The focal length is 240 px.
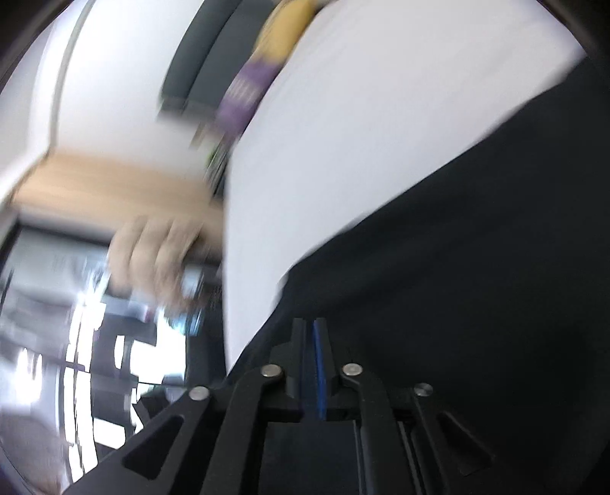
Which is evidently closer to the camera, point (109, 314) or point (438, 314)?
point (438, 314)

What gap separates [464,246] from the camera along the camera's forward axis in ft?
0.360

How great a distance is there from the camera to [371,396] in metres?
0.063

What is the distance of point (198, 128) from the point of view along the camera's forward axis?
1.579m

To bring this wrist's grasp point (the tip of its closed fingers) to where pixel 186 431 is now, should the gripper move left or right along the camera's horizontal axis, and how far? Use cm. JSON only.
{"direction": "left", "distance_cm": 3.5}

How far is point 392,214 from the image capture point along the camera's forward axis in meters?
0.151

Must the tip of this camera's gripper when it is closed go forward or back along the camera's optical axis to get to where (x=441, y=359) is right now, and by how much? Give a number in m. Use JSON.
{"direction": "back", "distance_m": 0.024}

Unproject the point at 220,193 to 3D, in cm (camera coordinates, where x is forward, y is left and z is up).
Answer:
(179.7, 71.1, 58.6)

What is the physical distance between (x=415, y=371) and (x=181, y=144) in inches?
86.69

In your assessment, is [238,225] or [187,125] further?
[187,125]

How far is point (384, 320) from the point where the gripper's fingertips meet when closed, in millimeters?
52

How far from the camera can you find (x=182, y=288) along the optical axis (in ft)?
3.914

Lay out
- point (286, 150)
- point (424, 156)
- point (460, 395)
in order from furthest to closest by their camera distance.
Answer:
point (286, 150) > point (424, 156) > point (460, 395)

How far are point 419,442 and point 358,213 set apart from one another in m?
0.180

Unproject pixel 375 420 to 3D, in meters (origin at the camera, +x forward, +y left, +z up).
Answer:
(0.052, -0.019, -0.043)

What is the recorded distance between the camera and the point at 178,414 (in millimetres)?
53

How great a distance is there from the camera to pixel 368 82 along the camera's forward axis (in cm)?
21.3

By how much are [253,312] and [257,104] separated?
2.993 ft

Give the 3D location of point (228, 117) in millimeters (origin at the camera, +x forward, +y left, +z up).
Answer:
(895, 364, 688)

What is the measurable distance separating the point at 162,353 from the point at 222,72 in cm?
280.9

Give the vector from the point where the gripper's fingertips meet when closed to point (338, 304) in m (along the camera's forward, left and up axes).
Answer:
(0.049, -0.024, 0.006)

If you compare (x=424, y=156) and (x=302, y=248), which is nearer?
(x=424, y=156)

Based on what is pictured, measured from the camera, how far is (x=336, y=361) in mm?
87

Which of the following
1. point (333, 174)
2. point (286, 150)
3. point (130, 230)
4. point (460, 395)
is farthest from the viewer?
point (130, 230)

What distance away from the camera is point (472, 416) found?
0.257 feet

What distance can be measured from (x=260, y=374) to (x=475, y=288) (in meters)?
0.111

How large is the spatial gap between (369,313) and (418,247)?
0.057 metres
